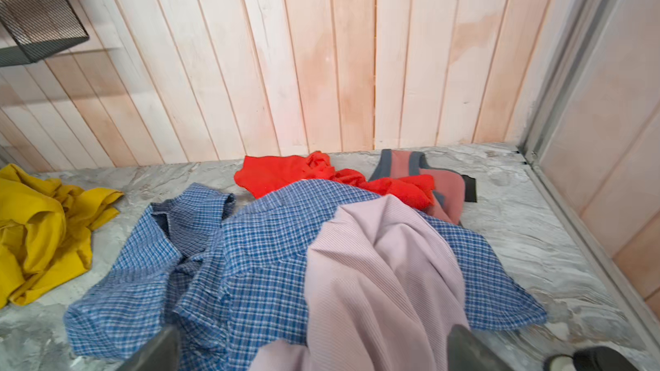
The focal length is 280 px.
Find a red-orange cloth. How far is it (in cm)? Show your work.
Pixel: (266, 174)
Endpoints: (237, 171), (434, 184)
Size in the image = √((434 − 237)² + (184 − 171)²) = 197 px
Real size ≈ 34.3 cm
Depth = focal length × real size ÷ size in the image = 280 × 34.3 ÷ 197 = 48.8 cm
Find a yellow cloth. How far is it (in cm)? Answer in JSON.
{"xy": [20, 249], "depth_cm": 44.0}
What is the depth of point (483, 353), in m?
0.079
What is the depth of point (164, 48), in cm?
49.4
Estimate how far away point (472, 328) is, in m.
0.269
